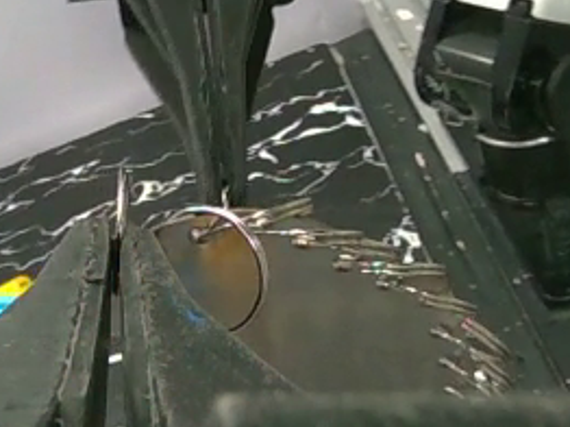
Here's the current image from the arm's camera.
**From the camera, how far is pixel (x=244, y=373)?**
about 3.3 inches

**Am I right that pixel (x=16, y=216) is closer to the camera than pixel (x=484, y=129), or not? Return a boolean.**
false

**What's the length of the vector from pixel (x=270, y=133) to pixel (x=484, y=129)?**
about 8.9 inches

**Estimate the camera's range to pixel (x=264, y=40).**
about 10.9 inches

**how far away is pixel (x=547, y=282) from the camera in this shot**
about 21.5 inches

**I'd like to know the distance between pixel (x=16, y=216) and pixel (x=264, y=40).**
about 21.1 inches

